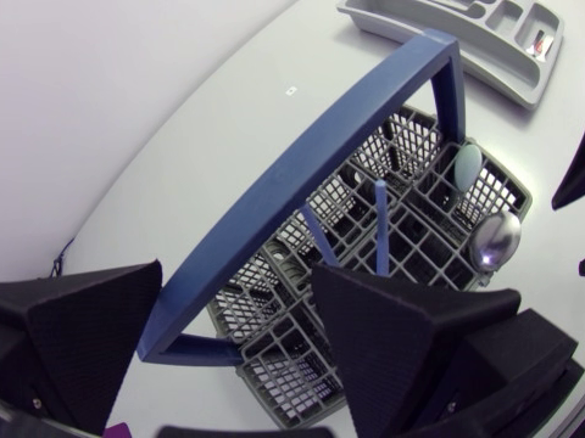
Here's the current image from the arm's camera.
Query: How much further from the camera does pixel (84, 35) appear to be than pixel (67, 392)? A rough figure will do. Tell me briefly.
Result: Roughly 306 millimeters.
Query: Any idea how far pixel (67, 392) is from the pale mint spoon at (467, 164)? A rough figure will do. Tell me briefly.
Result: About 194 millimeters, straight-line.
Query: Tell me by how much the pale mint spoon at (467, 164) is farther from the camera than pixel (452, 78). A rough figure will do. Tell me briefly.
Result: Around 26 millimeters, I think.
